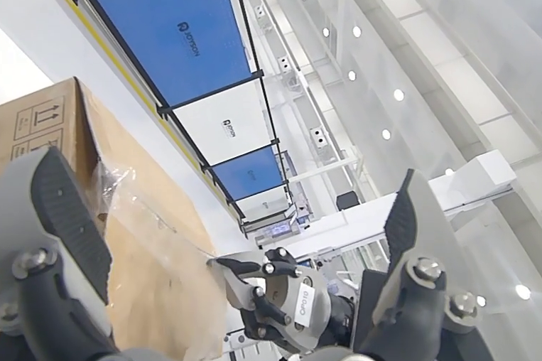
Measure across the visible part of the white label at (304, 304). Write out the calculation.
True size ≈ 3.3 cm
Edges: (301, 324), (308, 285)
Size in pixels = sqrt((308 - 301)^2 + (324 - 285)^2) = 40 px
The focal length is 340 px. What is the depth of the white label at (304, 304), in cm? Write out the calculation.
Distance = focal length * true size / size in pixels = 340 * 3.3 / 40 = 28.1 cm
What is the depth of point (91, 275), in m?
0.09
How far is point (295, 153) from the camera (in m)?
7.04
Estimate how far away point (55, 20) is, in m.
2.00
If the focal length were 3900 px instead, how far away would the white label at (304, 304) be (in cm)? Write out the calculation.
Distance = focal length * true size / size in pixels = 3900 * 3.3 / 40 = 321.8 cm
